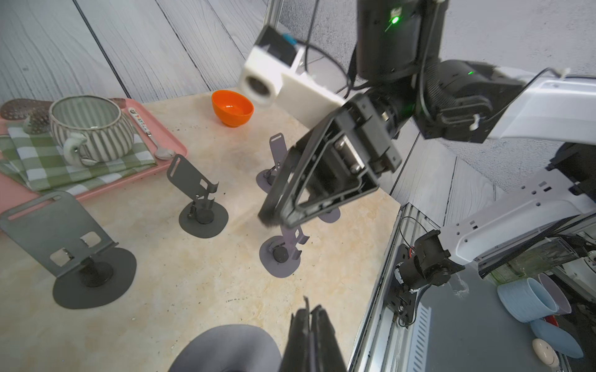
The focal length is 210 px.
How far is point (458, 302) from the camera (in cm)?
55.4
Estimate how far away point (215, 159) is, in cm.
50.4
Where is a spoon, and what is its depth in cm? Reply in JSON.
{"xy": [164, 154], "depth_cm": 44.0}
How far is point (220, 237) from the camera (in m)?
0.398
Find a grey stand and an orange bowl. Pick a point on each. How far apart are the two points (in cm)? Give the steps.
Grey stand: at (203, 216), depth ≈ 40.4 cm
Orange bowl: at (241, 106), depth ≈ 60.9 cm
Difference in the image plane ≈ 28.3 cm
Depth difference = 60.9 − 40.4 = 20.5 cm
Distance = √(difference in the image plane² + depth difference²) = √(28.3² + 20.5²) = 34.9 cm
